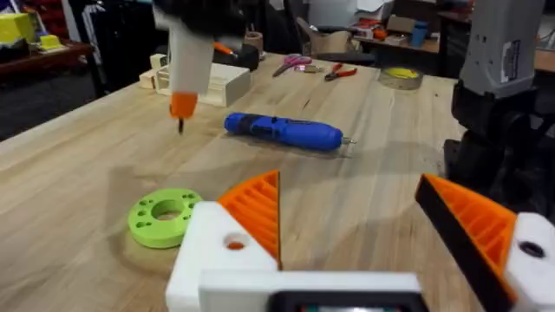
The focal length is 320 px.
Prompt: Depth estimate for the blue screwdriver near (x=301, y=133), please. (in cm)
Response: around 51.4 centimeters

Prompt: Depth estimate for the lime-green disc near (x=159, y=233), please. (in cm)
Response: around 34.6 centimeters

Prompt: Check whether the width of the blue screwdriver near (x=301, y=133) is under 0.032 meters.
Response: nope

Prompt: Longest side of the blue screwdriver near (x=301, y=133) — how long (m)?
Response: around 0.235 meters

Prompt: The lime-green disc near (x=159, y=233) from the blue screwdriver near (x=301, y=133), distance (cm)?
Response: around 26.9 centimeters

